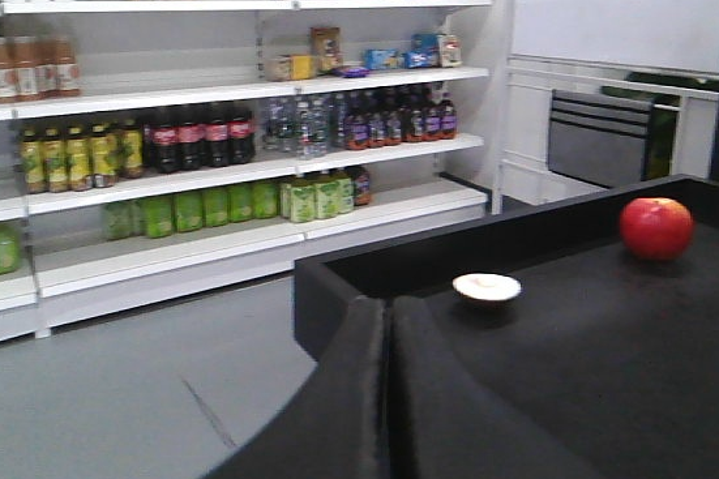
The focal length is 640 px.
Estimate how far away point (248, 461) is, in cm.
6.8
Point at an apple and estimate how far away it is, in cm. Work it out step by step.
Location: (657, 227)
Edge pixels: (656, 197), (656, 260)
Span in pixels = 260 - 197 = 63 px
Real span: about 8.7 cm
Depth = focal length * real span / span in pixels = 640 * 8.7 / 63 = 88.4 cm
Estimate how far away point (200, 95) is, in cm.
231.4
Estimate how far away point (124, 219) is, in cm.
247.8
